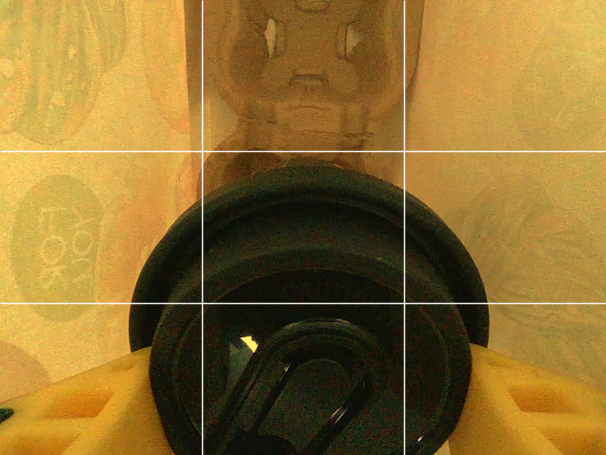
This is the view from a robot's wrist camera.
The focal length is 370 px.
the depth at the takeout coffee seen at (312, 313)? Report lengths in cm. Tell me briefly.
Roughly 7.3 cm from the viewpoint.
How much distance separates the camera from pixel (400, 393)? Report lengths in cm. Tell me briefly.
Its depth is about 7.9 cm.
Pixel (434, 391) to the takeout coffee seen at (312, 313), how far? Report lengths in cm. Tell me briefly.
About 3.2 cm apart.
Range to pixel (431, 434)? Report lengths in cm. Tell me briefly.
Its depth is about 8.3 cm.
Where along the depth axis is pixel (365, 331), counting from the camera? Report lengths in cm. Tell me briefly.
7.3 cm.
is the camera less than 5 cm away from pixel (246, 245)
No.
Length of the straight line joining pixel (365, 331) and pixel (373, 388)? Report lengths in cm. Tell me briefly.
Roughly 1.4 cm.
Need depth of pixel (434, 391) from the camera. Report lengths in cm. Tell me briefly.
7.8 cm.
